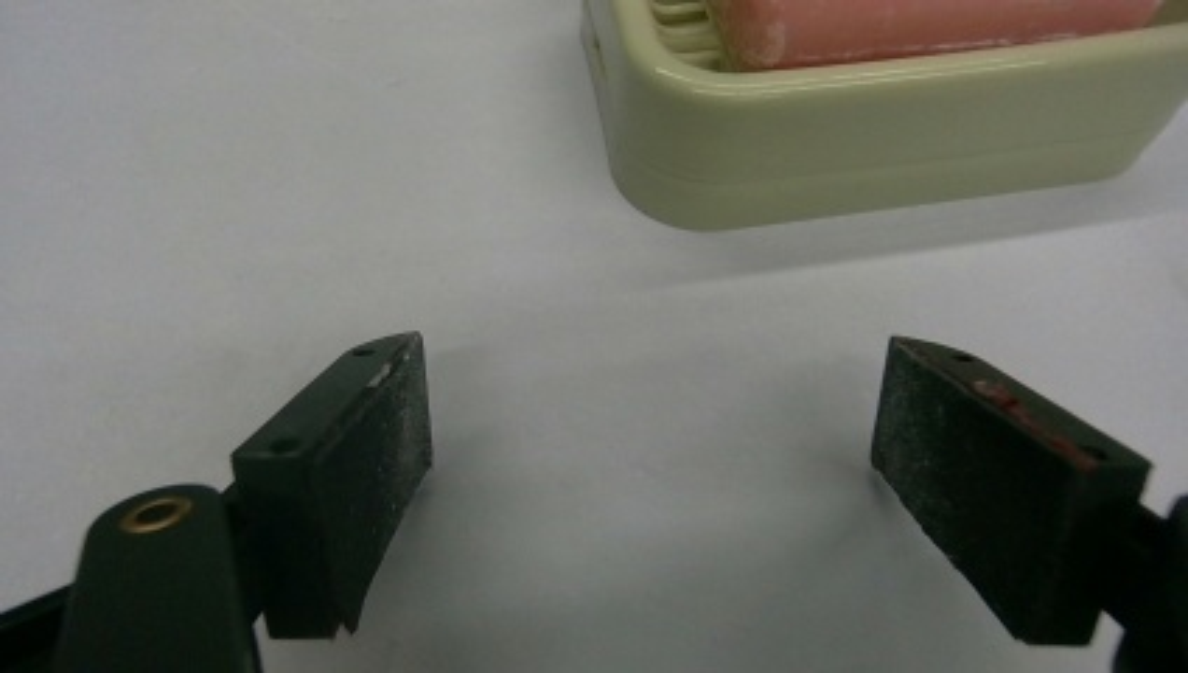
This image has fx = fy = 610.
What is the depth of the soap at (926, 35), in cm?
11.0
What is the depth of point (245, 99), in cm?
15.1
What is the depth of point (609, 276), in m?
0.124
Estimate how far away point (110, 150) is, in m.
0.143
